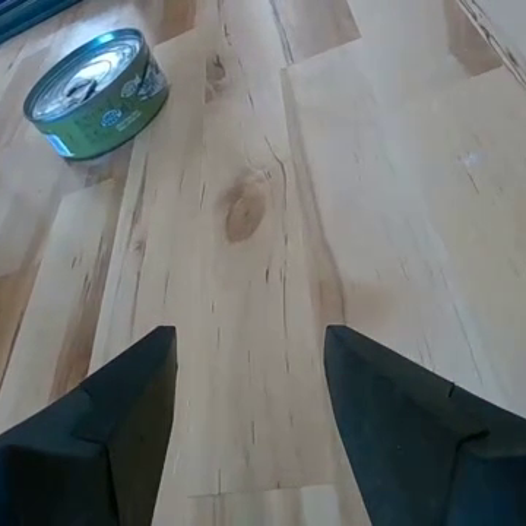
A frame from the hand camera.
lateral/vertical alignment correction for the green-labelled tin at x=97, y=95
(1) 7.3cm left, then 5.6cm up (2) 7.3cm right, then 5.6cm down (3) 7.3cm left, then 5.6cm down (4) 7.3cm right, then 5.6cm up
1

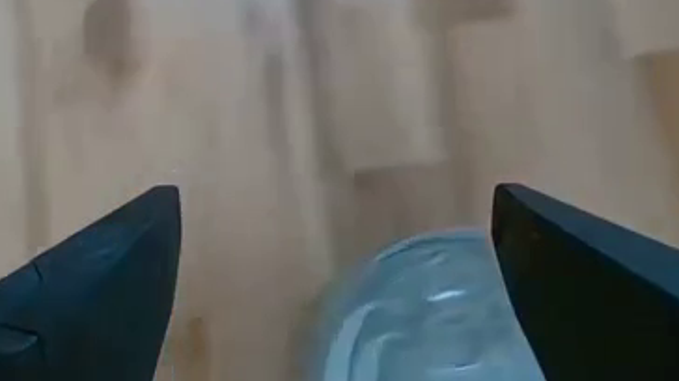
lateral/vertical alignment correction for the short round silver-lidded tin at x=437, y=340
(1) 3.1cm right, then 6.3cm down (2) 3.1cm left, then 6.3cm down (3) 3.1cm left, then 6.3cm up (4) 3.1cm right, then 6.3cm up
1

